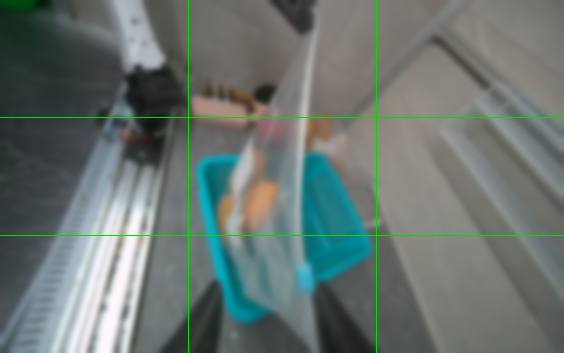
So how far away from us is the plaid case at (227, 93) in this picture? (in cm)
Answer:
60
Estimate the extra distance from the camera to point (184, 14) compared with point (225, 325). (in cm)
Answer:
22
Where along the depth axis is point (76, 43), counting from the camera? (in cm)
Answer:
49
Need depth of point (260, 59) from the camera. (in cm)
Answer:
69
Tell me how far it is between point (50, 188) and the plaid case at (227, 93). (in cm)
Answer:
44
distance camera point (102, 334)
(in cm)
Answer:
28
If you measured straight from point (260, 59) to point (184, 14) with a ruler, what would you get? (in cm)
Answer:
25
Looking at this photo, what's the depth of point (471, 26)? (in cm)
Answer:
58
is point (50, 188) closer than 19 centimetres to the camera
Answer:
no
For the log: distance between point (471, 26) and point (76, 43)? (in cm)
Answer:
108
